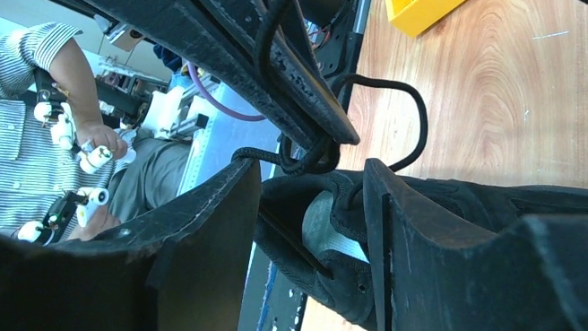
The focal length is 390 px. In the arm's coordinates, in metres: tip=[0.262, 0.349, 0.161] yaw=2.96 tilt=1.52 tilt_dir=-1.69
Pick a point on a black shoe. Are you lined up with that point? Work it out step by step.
Black shoe: at (291, 200)
Spot straight below the gripper: (510, 237)
Offset right in the picture ~ -0.093 m
Offset up in the picture ~ 0.029 m
Picture right, in the arm's axes = (cos(yaw), sin(yaw)) = (cos(2.96), sin(2.96)) = (-0.984, 0.181)
Picture up, in the arm's axes = (-sin(yaw), cos(yaw)) = (-0.181, -0.984)
Move = offset right * picture right + offset up * picture up = -0.093 * (-0.984, 0.181) + 0.029 * (-0.181, -0.984) = (0.086, -0.045) m
New position = tip + move = (0.262, 0.349) + (0.086, -0.045) = (0.348, 0.304) m
Distance to move = sqrt(0.086**2 + (-0.045)**2) = 0.097 m
Lined up (within 0.02 m)? 0.097 >= 0.02, so no
